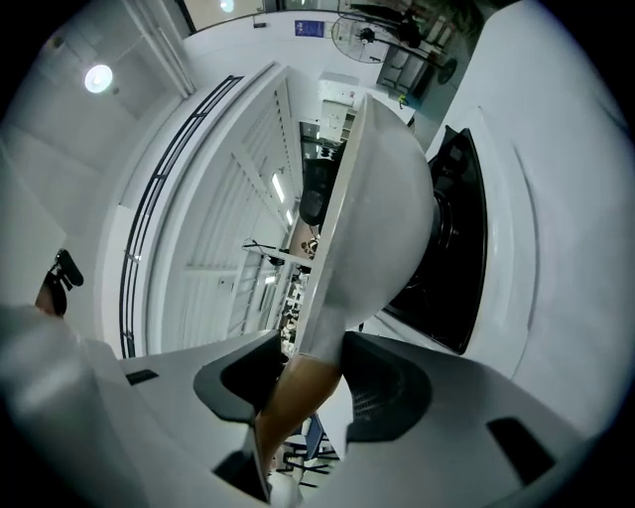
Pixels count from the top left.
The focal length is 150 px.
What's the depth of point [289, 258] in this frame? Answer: 1319mm.
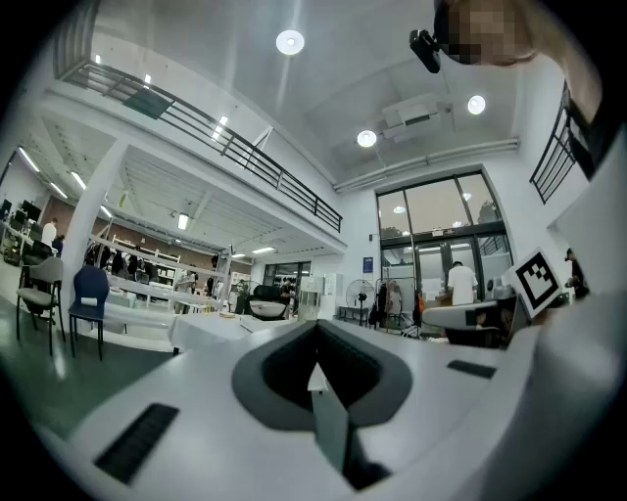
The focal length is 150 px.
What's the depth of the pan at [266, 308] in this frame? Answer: 1049mm.
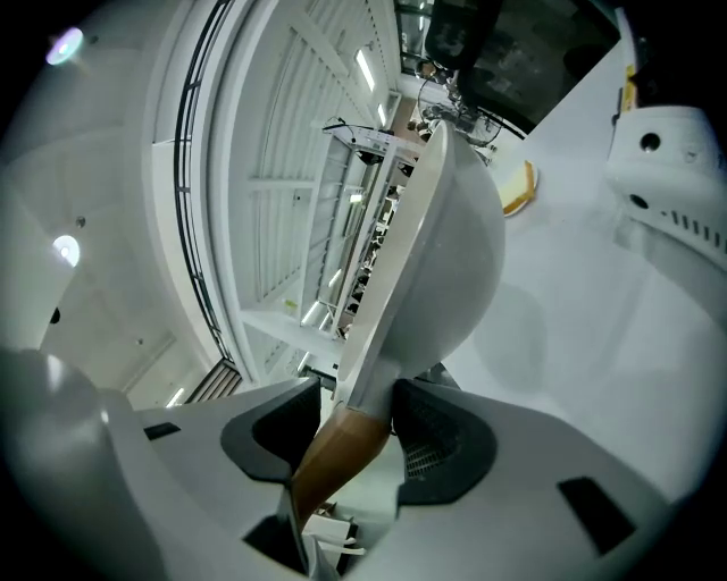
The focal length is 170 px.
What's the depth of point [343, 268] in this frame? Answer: 6523mm.
